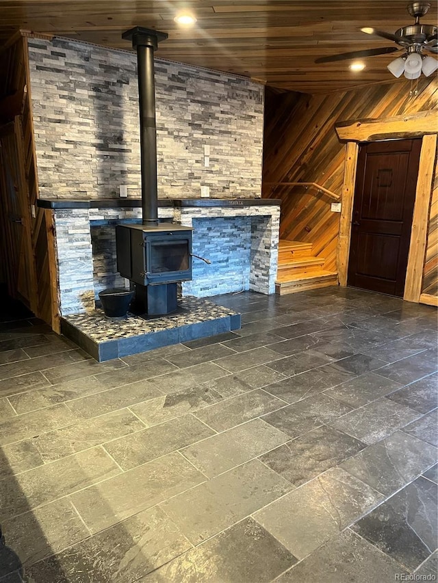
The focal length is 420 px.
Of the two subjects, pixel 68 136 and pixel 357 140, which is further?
pixel 357 140

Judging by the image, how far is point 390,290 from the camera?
5844mm

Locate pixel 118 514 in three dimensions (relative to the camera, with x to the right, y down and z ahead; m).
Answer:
(-0.46, 1.02, 1.93)

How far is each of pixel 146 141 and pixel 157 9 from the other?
110 centimetres

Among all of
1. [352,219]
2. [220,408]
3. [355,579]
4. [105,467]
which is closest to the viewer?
[355,579]

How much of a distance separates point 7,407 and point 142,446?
1.06m

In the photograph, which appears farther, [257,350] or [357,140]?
[357,140]

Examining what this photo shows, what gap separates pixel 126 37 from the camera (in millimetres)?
3914

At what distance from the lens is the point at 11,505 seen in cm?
199

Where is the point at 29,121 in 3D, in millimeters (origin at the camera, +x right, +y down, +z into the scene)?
(-1820, -1632, 4086)

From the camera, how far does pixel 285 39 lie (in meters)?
3.91

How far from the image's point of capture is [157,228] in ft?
13.2

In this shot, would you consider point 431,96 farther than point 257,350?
Yes

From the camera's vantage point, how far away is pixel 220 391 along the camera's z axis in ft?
10.2

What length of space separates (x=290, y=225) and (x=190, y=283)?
2.57m

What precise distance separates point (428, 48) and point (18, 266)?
4807 millimetres

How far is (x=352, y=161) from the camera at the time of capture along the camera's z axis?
19.8 ft

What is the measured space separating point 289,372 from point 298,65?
11.6 feet

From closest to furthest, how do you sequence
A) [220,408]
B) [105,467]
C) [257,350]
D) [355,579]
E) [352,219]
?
1. [355,579]
2. [105,467]
3. [220,408]
4. [257,350]
5. [352,219]

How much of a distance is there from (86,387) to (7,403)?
1.72 feet

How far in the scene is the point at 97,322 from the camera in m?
4.02

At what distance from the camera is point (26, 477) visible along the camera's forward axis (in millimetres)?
2176

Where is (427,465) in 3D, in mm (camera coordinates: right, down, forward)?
(1137, 949, 2318)
